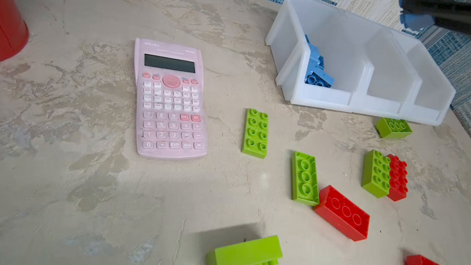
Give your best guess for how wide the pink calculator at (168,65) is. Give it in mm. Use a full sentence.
A gripper closing on the pink calculator at (168,65) needs an opening of about 74 millimetres.
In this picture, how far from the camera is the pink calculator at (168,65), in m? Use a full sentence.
The z-distance from the camera to the pink calculator at (168,65) is 0.281 metres.
